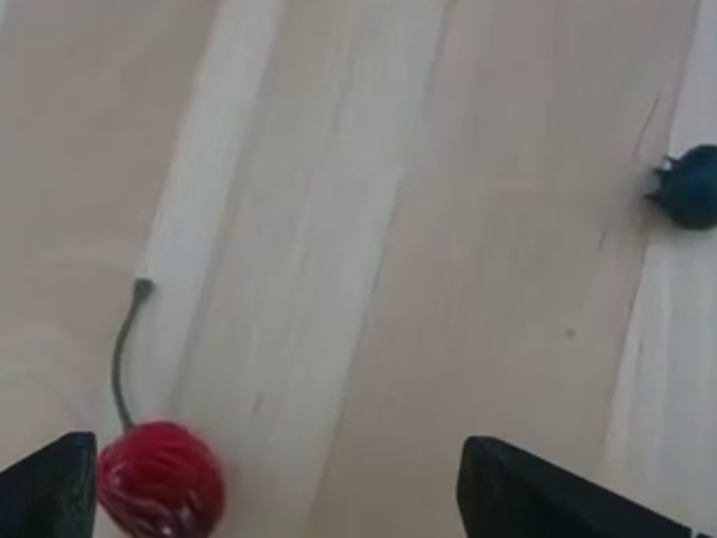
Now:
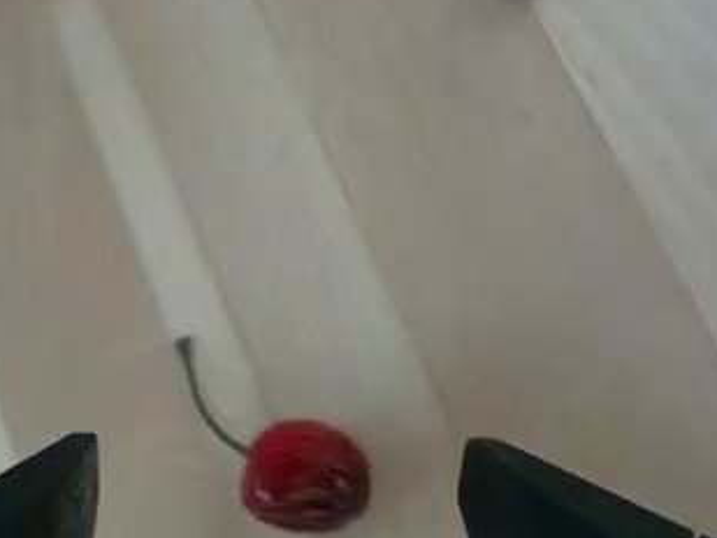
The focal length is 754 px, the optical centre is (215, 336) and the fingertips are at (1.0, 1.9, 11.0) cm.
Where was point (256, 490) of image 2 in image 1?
[112, 470]
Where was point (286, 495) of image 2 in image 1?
[133, 495]
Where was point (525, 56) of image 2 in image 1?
[607, 287]
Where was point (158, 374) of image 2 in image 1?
[101, 296]
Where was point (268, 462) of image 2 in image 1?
[139, 456]
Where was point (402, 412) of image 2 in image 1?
[284, 476]
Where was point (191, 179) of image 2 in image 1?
[260, 153]
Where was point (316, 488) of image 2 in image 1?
[162, 505]
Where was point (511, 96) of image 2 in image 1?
[569, 308]
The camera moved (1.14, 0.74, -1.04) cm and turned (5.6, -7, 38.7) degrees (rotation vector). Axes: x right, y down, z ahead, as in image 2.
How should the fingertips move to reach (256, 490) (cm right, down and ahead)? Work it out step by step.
Match in image 1: (112, 470)
Lens distortion: small
Without the rotation = (112, 470) rotated by (-5.6, 7, -38.7) degrees = (330, 548)
Shift in x = 330 - 256 = 74 px
Pixels from centre = 330 - 215 = 115 px
Depth = (focal length × move right - pixels from centre × move ahead) / shift = (754 × 1.14 - 115 × (-1.04)) / 74 = (859.56 - (-119.6)) / 74 = 979.16 / 74 = 13.2 cm
Right of the camera = (x - centre x) × depth / focal length = (256 - 215) × 13.2 / 754 = 0.7 cm
Down from the camera = (y - centre y) × depth / focal length = (490 - 336) × 13.2 / 754 = 2.7 cm
Offset = (right, down, depth) - fingertips = (0.7, 2.7, 13.2) - (1.0, 1.9, 11.0) = (-0.3, 0.8, 2.2) cm
Would closing now pinch that exact spot? no
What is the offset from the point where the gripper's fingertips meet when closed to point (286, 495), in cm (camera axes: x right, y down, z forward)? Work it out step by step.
Match in image 1: (133, 495)
Lens distortion: small
Without the rotation = (133, 495) rotated by (-5.6, 7, -38.7) degrees = (363, 556)
Shift in x = 363 - 286 = 77 px
Pixels from centre = 363 - 215 = 148 px
Depth = (focal length × move right - pixels from centre × move ahead) / shift = (754 × 1.14 - 148 × (-1.04)) / 77 = (859.56 - (-153.92)) / 77 = 1013.48 / 77 = 13.2 cm
Right of the camera = (x - centre x) × depth / focal length = (286 - 215) × 13.2 / 754 = 1.2 cm
Down from the camera = (y - centre y) × depth / focal length = (495 - 336) × 13.2 / 754 = 2.8 cm
Offset = (right, down, depth) - fingertips = (1.2, 2.8, 13.2) - (1.0, 1.9, 11.0) = (0.2, 0.9, 2.2) cm
Would closing now pinch that exact spot? no
